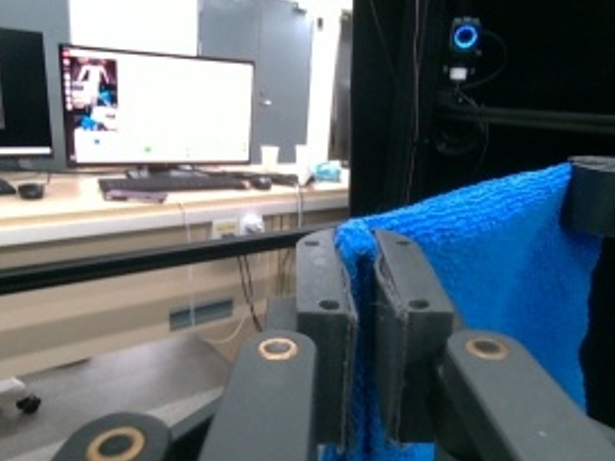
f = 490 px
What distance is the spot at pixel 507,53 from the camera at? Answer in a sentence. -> Looking through the camera, the spot at pixel 507,53 is about 125 cm away.
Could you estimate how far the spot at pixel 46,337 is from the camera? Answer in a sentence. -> The estimated depth of the spot at pixel 46,337 from the camera is 123 cm.
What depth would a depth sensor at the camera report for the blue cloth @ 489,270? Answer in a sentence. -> The blue cloth @ 489,270 sits 15 cm from the camera.
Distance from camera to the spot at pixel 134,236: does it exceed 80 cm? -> yes
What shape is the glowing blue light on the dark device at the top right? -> Ring
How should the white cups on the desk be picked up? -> Gently, without squeezing them
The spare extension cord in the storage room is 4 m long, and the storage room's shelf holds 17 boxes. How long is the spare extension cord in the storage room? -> The spare extension cord is 4 m long.
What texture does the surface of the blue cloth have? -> Soft, fuzzy and towel-like
